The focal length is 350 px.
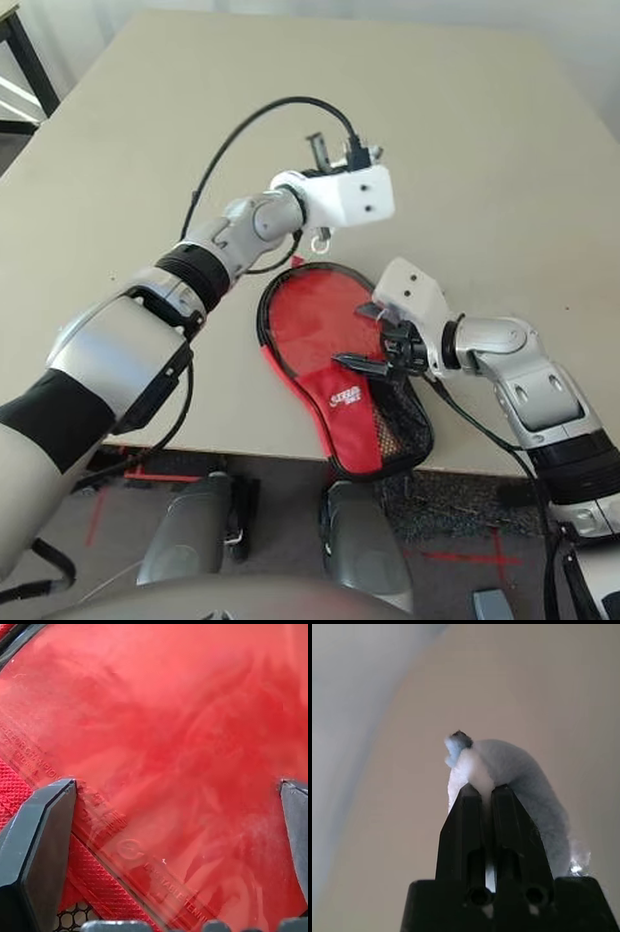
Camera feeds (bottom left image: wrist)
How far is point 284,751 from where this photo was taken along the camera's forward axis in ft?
0.433

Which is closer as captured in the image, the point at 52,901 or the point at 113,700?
the point at 52,901

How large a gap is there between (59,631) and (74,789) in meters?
0.072

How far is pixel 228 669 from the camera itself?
0.142 meters

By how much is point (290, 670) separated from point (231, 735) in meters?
0.040

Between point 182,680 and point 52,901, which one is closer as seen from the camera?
point 52,901

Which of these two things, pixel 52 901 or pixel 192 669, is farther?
pixel 192 669

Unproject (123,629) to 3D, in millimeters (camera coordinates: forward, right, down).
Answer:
(147, -13, -63)

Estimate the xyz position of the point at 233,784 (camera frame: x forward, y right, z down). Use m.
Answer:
(0.127, 0.029, 0.002)

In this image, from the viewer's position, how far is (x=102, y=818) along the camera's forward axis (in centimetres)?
11.8

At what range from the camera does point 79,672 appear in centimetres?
13.9

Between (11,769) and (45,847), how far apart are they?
4.3cm

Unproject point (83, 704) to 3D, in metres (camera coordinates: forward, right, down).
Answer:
(0.135, -0.027, -0.028)

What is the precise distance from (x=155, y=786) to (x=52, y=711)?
4.9 cm

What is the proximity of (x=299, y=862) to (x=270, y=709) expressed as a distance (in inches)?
2.38

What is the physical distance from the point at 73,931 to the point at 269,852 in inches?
2.68

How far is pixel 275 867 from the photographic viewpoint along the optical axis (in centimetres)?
11.8

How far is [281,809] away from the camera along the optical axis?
12.4 cm

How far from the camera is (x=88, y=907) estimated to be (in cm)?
10.9

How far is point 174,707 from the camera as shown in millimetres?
136

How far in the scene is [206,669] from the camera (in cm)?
14.2
